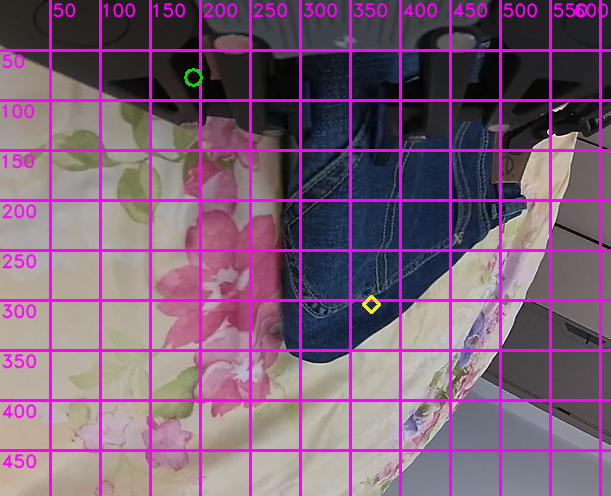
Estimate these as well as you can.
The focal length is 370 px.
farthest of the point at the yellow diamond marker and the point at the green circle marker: the point at the yellow diamond marker
